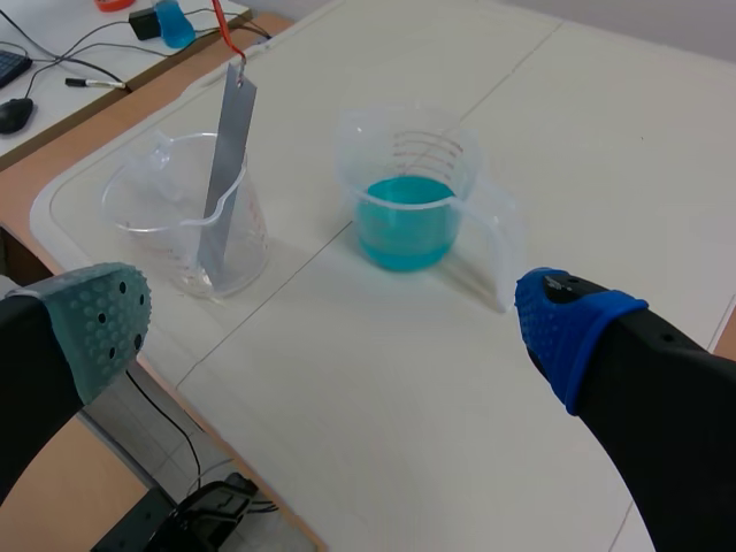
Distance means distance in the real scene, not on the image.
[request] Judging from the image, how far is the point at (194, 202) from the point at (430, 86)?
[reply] Approximately 25.9 cm
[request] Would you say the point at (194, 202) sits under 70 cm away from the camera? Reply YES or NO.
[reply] YES
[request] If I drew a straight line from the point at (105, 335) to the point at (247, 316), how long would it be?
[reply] Approximately 22.9 cm
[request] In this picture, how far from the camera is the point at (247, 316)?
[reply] Approximately 32.1 cm
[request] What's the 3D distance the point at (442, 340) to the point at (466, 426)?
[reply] Approximately 5.7 cm
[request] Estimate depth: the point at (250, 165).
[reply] Approximately 41.2 cm
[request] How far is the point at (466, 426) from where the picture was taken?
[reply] Approximately 26.6 cm
